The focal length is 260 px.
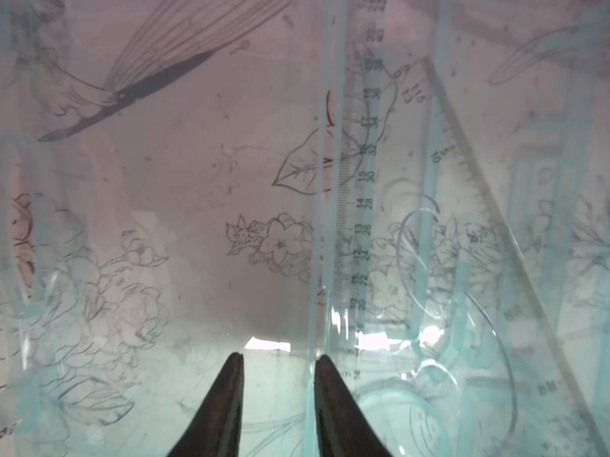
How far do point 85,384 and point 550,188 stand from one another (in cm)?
23.8

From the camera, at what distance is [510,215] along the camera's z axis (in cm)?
11.8

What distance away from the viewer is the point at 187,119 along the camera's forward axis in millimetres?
112

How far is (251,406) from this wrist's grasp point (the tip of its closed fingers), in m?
0.051

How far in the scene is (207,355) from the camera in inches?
4.91

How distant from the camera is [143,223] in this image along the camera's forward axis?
0.384 ft

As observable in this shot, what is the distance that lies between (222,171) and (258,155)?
0.018 meters

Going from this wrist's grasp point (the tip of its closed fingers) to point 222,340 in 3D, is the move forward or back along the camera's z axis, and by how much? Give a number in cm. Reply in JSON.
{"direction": "forward", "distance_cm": 2.8}

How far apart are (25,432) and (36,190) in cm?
12.7

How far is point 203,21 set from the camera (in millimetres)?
107

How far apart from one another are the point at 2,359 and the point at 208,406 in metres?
0.152

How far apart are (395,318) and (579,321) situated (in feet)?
0.255

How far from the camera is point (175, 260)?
119 millimetres

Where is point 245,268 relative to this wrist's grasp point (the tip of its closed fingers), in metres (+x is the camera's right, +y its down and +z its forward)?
(-0.019, -0.031, 0.024)

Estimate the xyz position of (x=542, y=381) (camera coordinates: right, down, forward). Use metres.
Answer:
(0.106, 0.064, 0.127)

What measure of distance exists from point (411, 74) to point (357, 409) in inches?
4.61

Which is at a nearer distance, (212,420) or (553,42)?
(212,420)

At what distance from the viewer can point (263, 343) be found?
12.4 centimetres

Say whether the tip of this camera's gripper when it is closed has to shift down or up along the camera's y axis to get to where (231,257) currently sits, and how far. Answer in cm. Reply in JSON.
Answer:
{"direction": "up", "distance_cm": 3.6}

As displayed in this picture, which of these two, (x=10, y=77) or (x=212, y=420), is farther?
(x=10, y=77)

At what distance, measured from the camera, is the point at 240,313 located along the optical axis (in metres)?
0.122

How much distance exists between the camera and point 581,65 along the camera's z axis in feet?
0.367

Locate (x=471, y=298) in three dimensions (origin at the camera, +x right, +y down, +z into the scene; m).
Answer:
(0.073, 0.029, 0.122)

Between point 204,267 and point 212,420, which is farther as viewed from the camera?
point 204,267

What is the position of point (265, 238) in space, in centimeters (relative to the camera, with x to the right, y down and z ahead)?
(-1.9, 0.4, 11.8)
